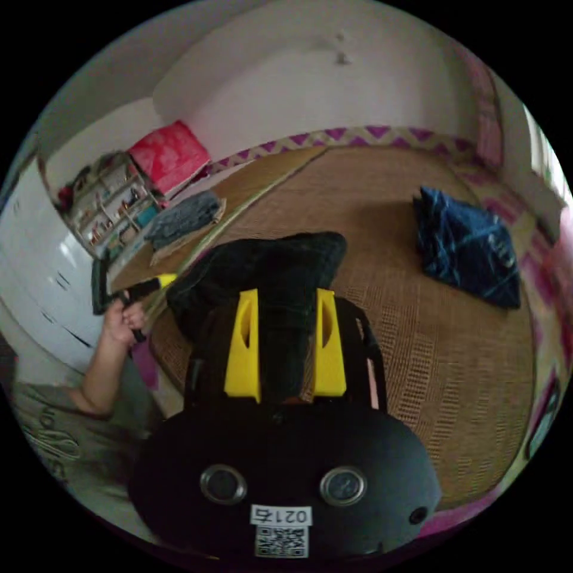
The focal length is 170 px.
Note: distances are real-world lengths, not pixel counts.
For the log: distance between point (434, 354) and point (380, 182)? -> 0.790 m.
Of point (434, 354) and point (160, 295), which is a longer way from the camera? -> Point (160, 295).
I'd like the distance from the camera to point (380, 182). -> 0.653 m.
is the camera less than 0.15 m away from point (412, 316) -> No.
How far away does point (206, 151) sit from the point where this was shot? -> 2.077 m.
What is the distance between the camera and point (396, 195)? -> 0.556 m.
